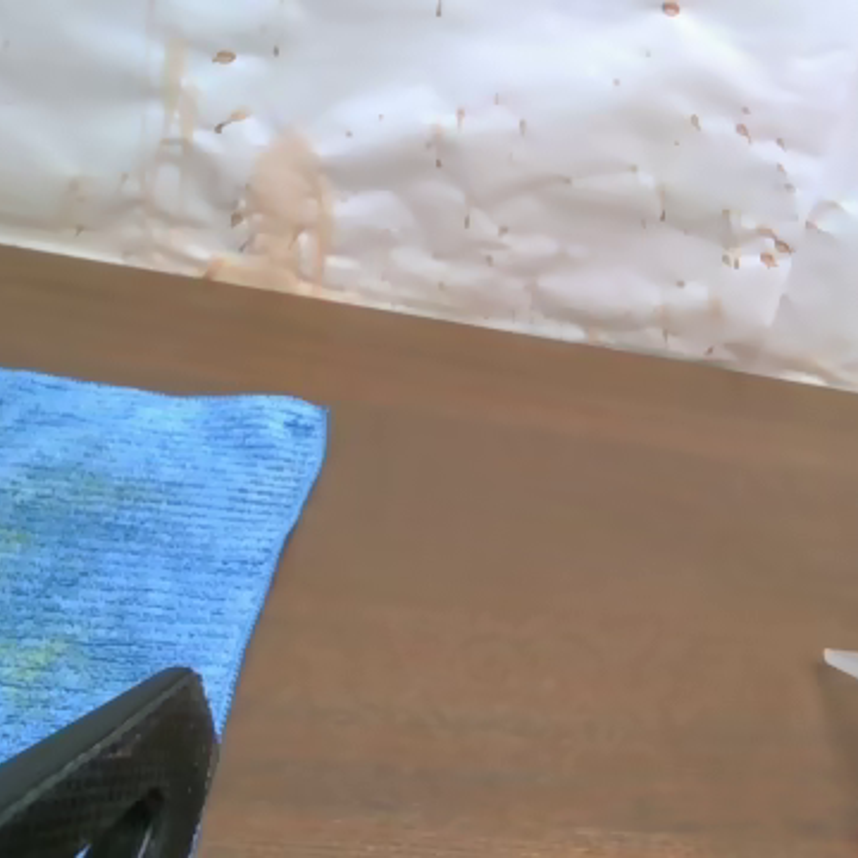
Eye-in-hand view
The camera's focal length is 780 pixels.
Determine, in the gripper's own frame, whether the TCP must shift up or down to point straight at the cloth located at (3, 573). down
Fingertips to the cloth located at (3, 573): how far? about 11.9 inches
